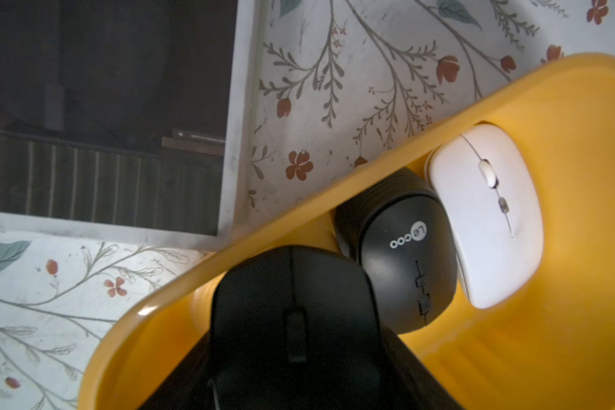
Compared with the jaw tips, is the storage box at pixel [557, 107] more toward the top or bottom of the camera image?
top
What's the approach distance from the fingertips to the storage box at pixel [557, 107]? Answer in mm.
49 mm
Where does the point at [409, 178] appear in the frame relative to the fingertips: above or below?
above
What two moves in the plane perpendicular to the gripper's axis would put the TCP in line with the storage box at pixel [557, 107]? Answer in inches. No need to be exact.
right by 5 in, up by 3 in
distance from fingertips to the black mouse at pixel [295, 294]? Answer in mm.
33 mm
